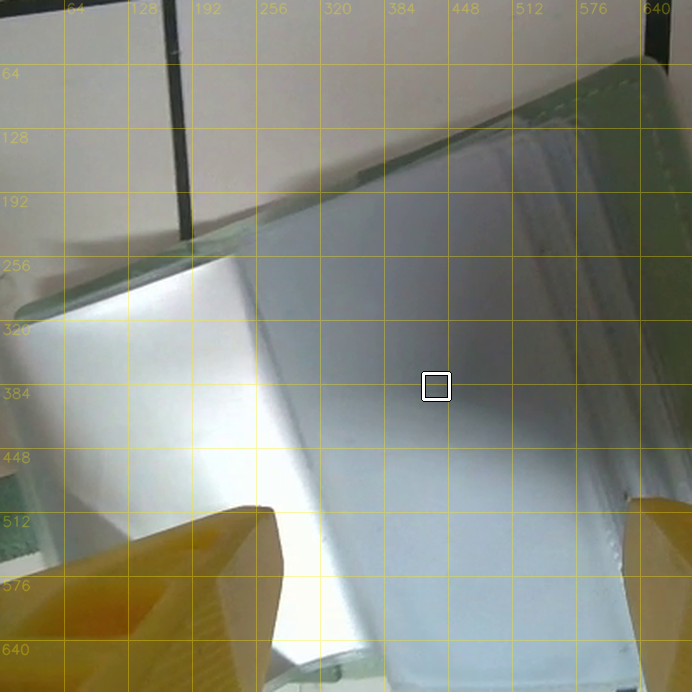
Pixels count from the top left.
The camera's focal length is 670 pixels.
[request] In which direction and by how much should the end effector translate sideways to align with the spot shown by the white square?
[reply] Left 0.2 cm.
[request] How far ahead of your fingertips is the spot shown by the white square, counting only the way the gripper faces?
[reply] Approx. 4.3 cm.
